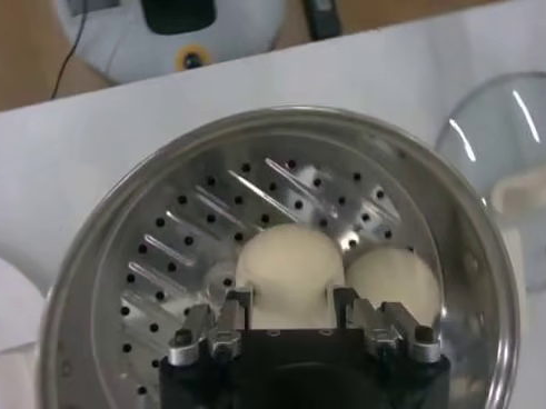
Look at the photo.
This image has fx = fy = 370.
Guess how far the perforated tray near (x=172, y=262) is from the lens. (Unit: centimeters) ~26.6 centimeters
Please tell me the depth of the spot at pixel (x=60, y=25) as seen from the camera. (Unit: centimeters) ~84.8 centimeters
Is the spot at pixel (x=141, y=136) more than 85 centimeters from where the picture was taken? no
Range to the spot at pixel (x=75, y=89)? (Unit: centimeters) ~101.6 centimeters
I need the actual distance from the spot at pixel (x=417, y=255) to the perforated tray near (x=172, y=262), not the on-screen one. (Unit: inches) ~7.6 inches
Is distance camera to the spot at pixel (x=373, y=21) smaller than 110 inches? yes
